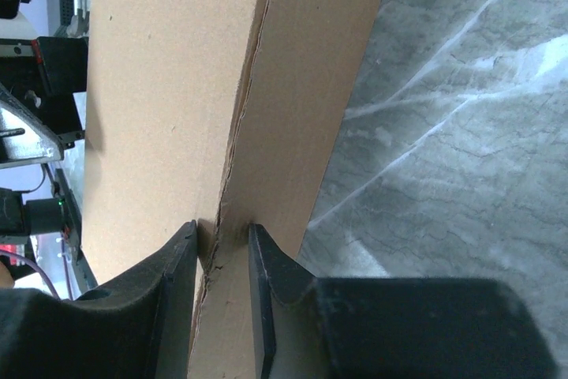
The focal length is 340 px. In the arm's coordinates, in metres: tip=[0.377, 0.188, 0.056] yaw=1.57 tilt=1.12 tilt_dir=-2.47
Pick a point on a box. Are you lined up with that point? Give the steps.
Box: pixel (220, 80)
Spot straight below the gripper: (302, 218)
Error right in the image ≈ 0.017 m (as if seen from straight overhead; perspective puts the point's pixel left of the landing spot)
Error up in the image ≈ 0.059 m
Image right, in the arm's axes = (cos(yaw), sin(yaw)) = (cos(1.57), sin(1.57)) = (0.001, 1.000)
Image up, in the arm's axes = (-sin(yaw), cos(yaw)) = (-1.000, 0.001)
Move = error right × image right + error up × image up = 0.017 × (0.001, 1.000) + 0.059 × (-1.000, 0.001) = (-0.059, 0.017) m
Goal = tip + move = (0.377, 0.188) + (-0.059, 0.017) = (0.318, 0.205) m
Distance to move = √((-0.059)² + 0.017²) = 0.061 m
Lined up (within 0.02 m)? 0.061 ≥ 0.02, so no
